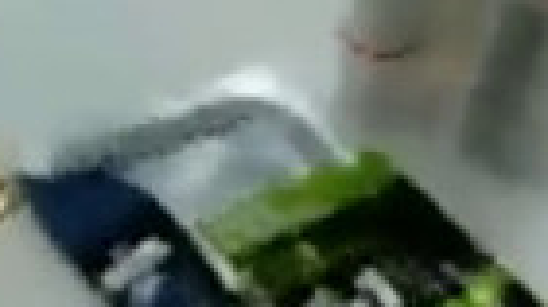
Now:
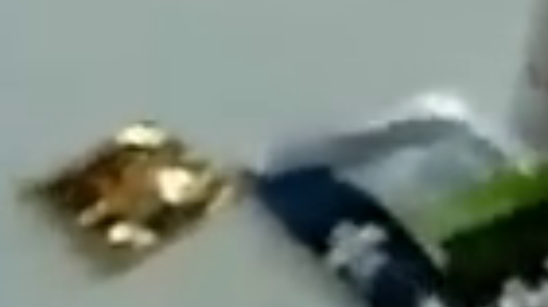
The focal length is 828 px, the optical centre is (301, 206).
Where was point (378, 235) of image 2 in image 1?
[161, 251]
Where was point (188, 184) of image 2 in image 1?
out of view
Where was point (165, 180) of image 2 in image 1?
out of view
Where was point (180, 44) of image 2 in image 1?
out of view
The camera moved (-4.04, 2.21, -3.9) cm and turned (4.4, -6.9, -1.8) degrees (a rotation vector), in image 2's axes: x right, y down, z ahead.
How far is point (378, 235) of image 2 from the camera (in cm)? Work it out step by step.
Same point in image 1: (161, 251)
Lens distortion: small
Corrected for the turn = (161, 251) rotated by (-4.4, 6.9, 1.8) degrees = (259, 311)
Parallax in x = 259 − 378 = -119 px
Pixels from centre = 259 − 301 = -42 px
Depth = (focal length × move right − pixels from centre × move ahead) ÷ parallax = (828 × (-4.04) − (-42) × (-3.9)) ÷ (-119) = (-3345.12 − 163.8) ÷ (-119) = -3508.92 ÷ (-119) = 29.5 cm
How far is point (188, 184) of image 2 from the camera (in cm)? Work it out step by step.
Same point in image 1: out of view, so can't triangulate
Depth by eye ≈ 31.5 cm
